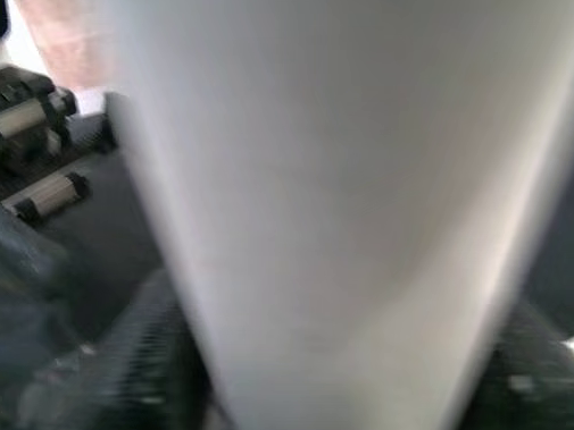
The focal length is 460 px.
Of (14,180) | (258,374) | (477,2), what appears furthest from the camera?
(14,180)

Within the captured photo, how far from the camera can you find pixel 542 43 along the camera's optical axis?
0.041 m

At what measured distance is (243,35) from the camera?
40mm

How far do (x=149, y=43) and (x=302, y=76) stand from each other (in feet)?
0.050

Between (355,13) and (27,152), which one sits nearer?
(355,13)

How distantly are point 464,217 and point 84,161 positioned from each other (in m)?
0.175

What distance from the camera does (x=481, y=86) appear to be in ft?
0.137

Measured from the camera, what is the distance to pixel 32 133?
0.172m

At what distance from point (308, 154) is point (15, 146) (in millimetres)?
165

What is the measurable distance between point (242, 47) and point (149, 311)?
4.4 cm

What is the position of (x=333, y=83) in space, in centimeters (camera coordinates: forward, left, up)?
(4.2, -0.4, 1.2)

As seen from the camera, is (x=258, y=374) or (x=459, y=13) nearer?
(x=459, y=13)

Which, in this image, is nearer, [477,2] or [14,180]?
[477,2]

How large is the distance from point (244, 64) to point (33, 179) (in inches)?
6.55

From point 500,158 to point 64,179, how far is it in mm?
177

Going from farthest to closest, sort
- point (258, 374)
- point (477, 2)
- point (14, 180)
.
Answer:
point (14, 180) > point (258, 374) > point (477, 2)

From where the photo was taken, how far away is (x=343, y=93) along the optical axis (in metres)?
0.042

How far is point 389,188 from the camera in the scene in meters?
0.047

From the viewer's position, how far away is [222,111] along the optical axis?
0.045 metres

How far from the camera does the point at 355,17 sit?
0.125 ft

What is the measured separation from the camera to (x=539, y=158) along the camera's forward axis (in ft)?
0.160

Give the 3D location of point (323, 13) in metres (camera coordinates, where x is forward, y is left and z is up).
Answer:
(0.038, -0.003, 0.017)

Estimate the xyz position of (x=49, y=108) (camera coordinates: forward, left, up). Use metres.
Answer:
(0.175, 0.092, 0.042)
